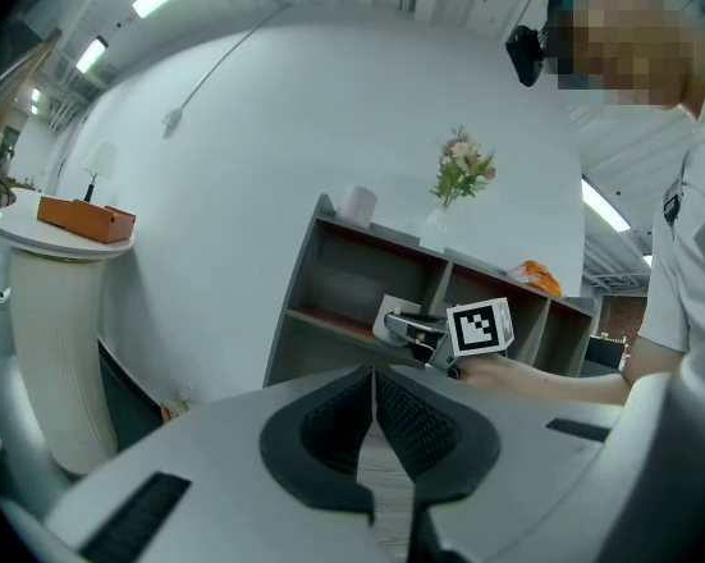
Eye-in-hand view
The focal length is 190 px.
Operator: Is the spot at [529, 334] or the spot at [262, 329] the nearer one?
Robot: The spot at [529, 334]
Operator: Find the real distance, not the image one, between the spot at [262, 329] and the spot at [479, 296]. [m]
Robot: 0.656 m
Operator: Could you work out the distance between the spot at [257, 310] and the spot at [529, 334]? [m]
Robot: 0.791 m
Operator: Calculate the distance from the spot at [442, 106] to the spot at [239, 196]. [m]
Robot: 0.819 m
Operator: Can you tell how far the spot at [479, 296] is from the camera? [m]
Robot: 0.494 m
Operator: How far does the camera sit from the spot at [442, 106]? [m]
Robot: 0.519 m
Operator: What depth would a depth sensor at the camera report for the spot at [264, 183]? [m]
Robot: 0.582 m
Operator: What depth would a depth sensor at the camera report for the spot at [239, 196]? [m]
Robot: 0.591 m
